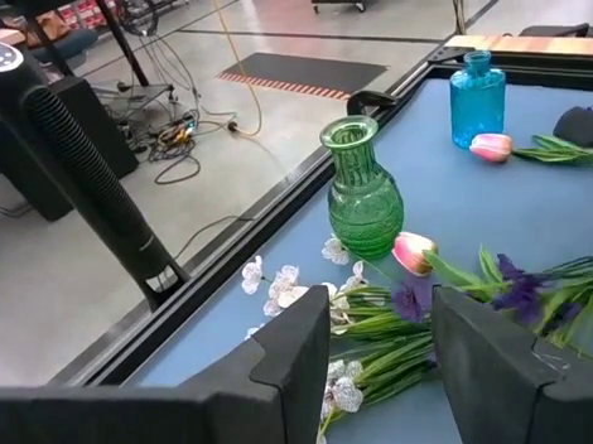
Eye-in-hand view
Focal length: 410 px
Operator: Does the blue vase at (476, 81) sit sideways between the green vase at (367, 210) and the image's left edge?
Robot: no
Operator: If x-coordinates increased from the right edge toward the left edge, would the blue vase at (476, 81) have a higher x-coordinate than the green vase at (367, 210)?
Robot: no
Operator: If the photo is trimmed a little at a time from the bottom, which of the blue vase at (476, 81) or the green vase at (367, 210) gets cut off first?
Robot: the green vase
